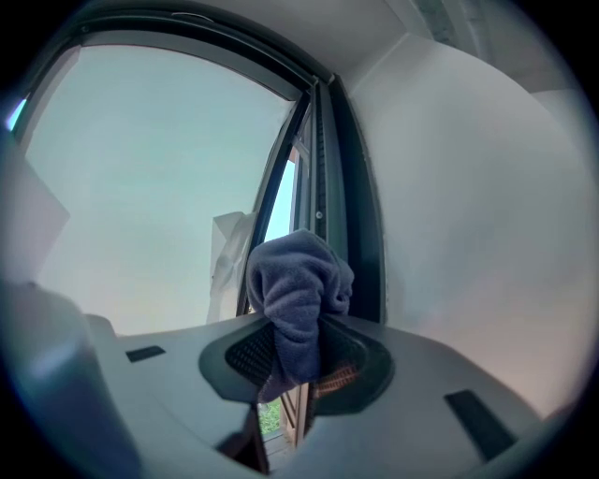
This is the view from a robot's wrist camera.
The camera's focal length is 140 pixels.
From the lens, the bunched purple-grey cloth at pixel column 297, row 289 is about 0.089 m away.
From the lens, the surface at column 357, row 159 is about 0.166 m away.
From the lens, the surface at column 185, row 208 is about 0.230 m away.
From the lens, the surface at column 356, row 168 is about 0.163 m away.
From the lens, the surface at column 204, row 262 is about 0.262 m away.
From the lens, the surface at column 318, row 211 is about 0.145 m away.
